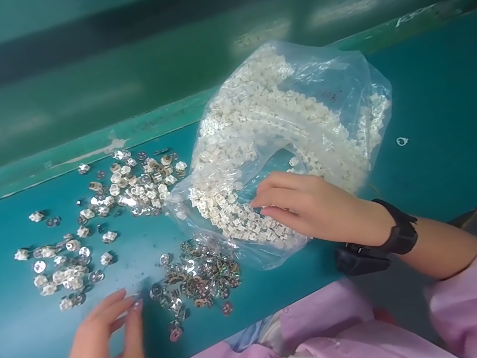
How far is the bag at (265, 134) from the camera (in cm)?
30.7
